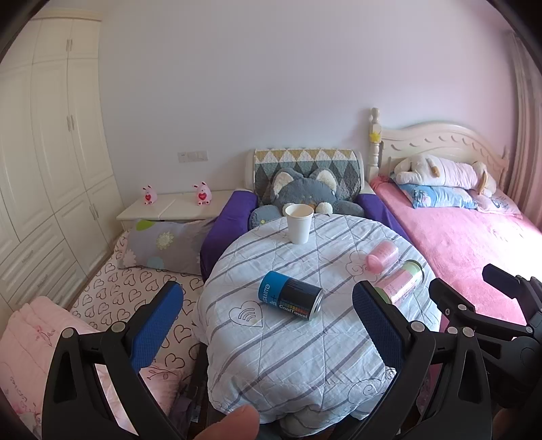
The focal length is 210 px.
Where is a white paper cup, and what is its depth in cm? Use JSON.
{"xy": [296, 223], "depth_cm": 52.7}
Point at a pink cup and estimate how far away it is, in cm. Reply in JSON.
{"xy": [384, 254], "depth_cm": 41.5}
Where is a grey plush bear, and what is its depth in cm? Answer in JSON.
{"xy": [317, 190], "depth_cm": 112.3}
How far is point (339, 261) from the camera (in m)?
0.490
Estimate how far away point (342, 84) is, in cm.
107.8
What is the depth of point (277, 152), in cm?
128.7
